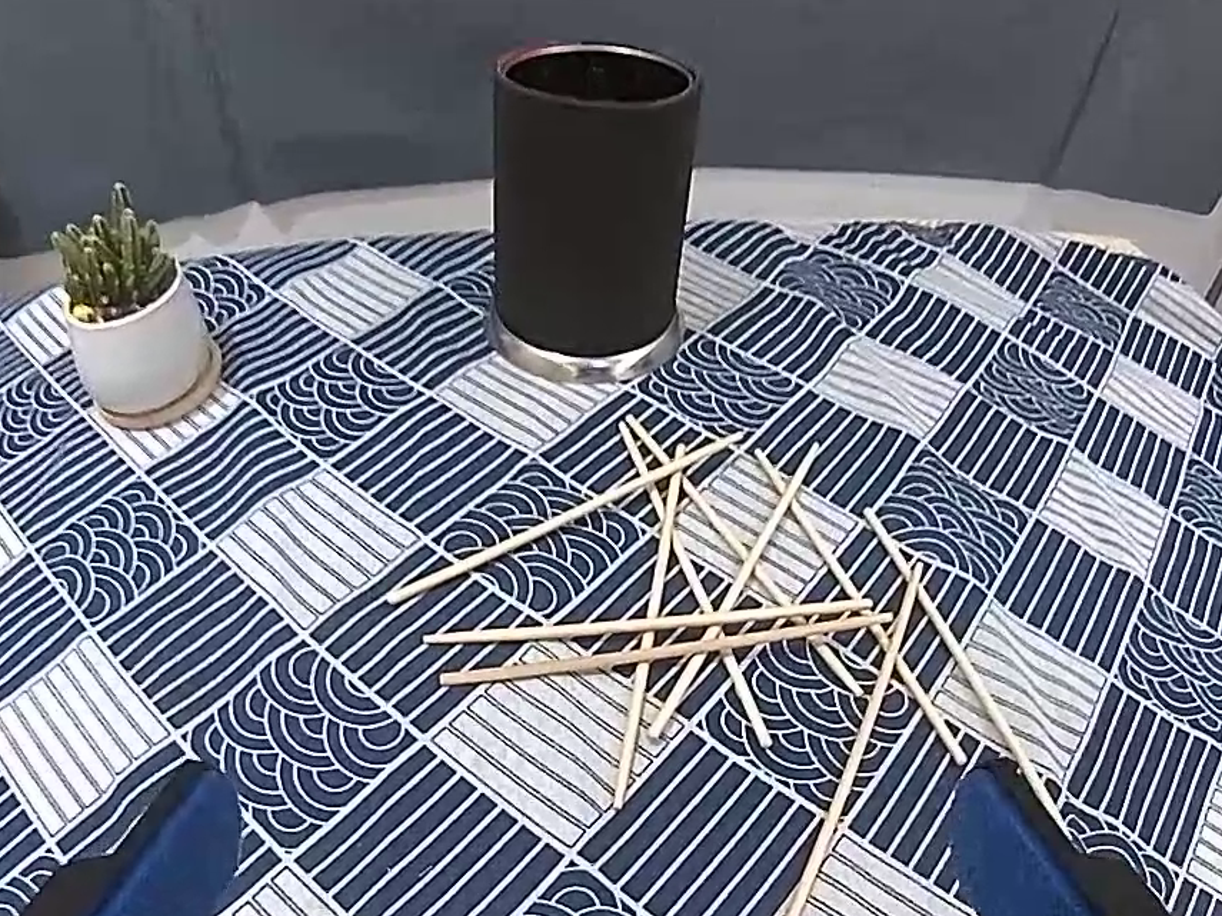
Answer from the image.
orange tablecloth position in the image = no orange tablecloth visible
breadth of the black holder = 10 cm
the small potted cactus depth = 41 cm
